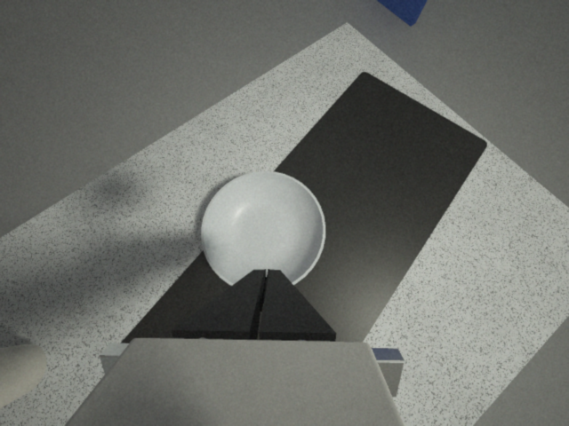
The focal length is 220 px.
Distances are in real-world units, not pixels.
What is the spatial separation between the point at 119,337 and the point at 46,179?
63.87 inches

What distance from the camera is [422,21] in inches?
64.59

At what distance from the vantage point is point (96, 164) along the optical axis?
1.349 meters

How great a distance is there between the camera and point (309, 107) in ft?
1.261

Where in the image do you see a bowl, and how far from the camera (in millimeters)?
[263,227], 324 millimeters

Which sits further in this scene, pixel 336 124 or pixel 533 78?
pixel 533 78

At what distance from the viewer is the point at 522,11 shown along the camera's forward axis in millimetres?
1658

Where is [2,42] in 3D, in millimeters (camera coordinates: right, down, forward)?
(-2052, -1244, 1623)

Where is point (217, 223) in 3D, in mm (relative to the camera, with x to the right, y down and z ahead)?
(-93, 14, 308)

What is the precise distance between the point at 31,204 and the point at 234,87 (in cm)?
138.7

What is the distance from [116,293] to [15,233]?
0.612ft

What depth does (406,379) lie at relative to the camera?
0.275 meters

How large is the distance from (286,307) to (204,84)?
1.758 meters

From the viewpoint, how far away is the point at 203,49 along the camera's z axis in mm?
1588

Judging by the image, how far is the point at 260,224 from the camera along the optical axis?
1.067 feet

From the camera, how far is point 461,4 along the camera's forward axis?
66.28 inches

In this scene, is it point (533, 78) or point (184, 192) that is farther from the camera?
point (533, 78)
